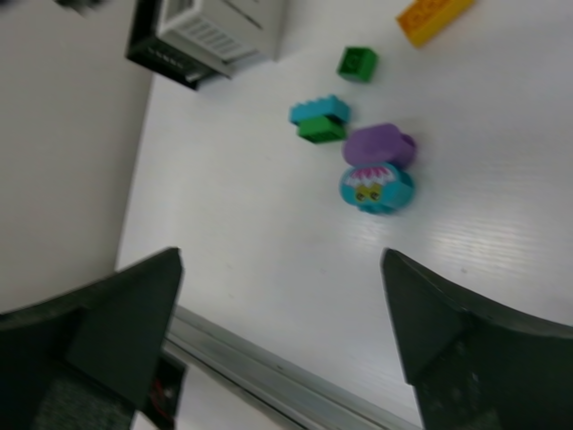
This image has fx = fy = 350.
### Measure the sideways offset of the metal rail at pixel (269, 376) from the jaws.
It's 2.5 cm to the left.

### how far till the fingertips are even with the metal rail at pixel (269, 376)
3.8 cm in the pointing direction.

